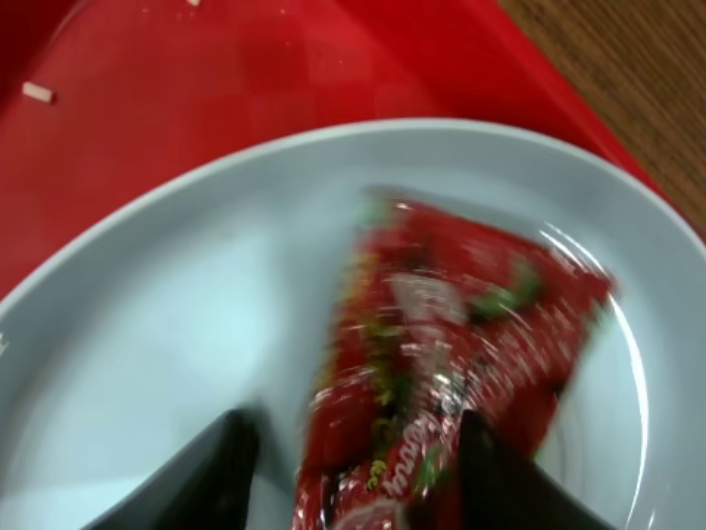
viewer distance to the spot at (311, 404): 10.4 centimeters
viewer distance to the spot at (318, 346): 10.3 centimeters
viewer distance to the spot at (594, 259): 10.9 centimeters
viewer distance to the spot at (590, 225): 10.4 centimeters
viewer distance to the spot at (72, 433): 9.5 centimeters
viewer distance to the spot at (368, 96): 9.8 centimeters
